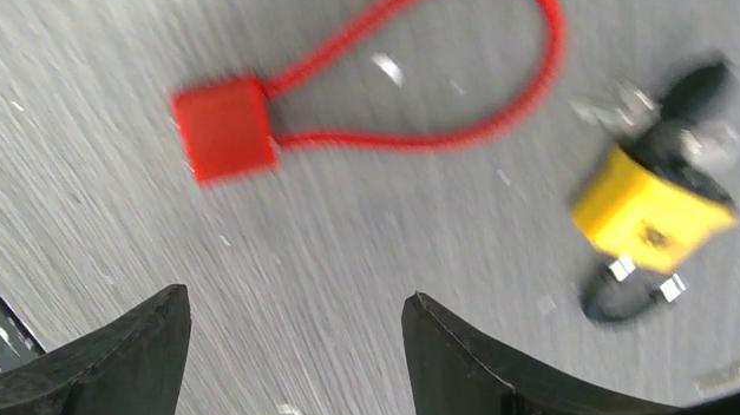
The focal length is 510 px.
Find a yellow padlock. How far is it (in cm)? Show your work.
Pixel: (646, 219)
Endpoints: (589, 188), (700, 245)
Size in the image = sqrt((700 - 589)^2 + (245 - 188)^2) = 125 px
True size: about 4.8 cm
Depth = focal length * true size / size in the image = 510 * 4.8 / 125 = 19.6 cm
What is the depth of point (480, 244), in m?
0.229
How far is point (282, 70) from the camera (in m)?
0.184
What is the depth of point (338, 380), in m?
0.270
